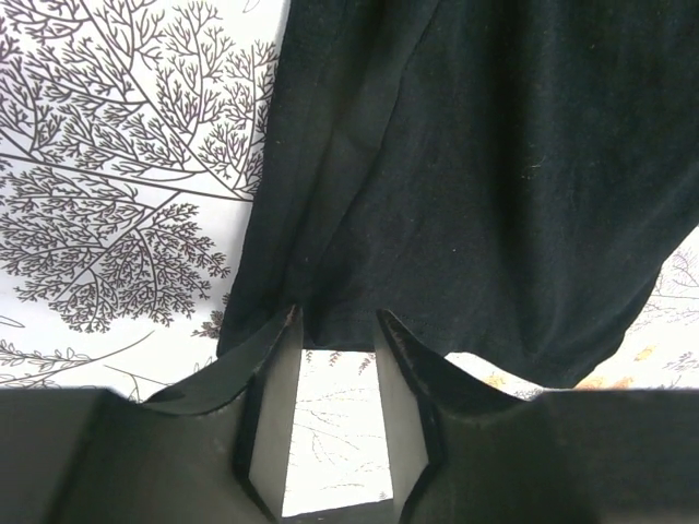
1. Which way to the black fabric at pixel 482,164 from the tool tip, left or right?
right
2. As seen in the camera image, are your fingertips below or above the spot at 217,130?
Below.
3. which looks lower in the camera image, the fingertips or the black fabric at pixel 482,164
The fingertips.
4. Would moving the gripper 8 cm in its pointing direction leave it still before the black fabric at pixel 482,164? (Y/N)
N.
